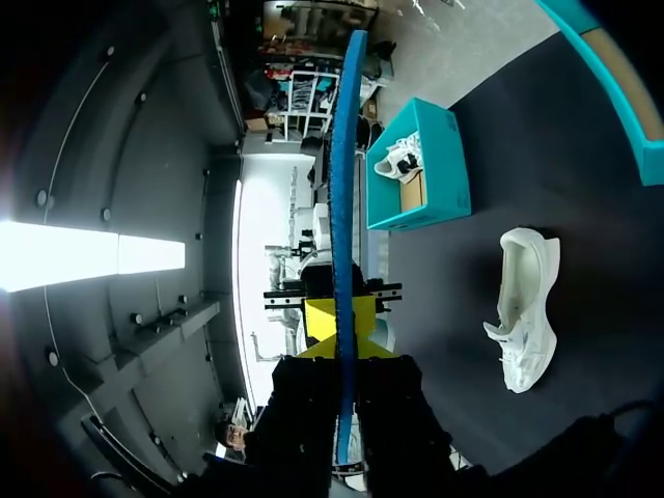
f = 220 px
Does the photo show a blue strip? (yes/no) yes
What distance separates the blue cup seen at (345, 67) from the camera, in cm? not in this picture
